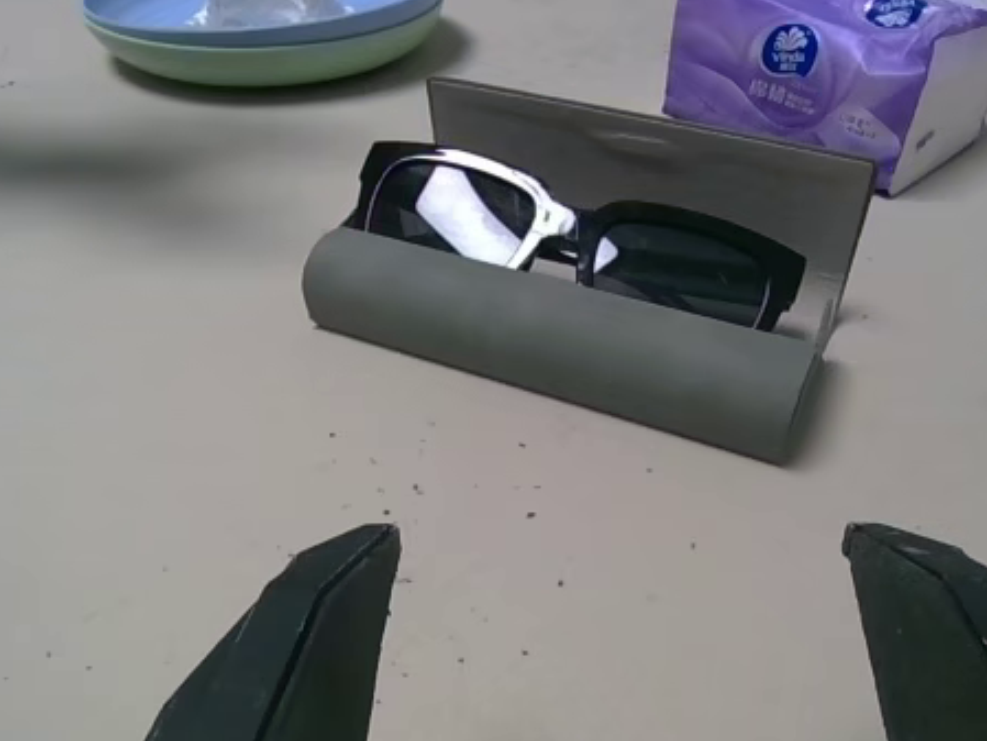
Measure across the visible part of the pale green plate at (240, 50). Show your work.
True size ≈ 14.8 cm
Opposite edges: (117, 57), (420, 42)
Size in pixels = sqrt((420 - 117)^2 + (57 - 42)^2) = 303 px
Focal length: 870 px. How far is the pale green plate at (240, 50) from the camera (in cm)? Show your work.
Distance = focal length * true size / size in pixels = 870 * 14.8 / 303 = 42.5 cm
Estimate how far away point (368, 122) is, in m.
0.391
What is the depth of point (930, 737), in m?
0.096
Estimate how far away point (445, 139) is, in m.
0.301
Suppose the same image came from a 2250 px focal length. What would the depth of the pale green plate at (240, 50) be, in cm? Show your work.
Distance = focal length * true size / size in pixels = 2250 * 14.8 / 303 = 109.9 cm
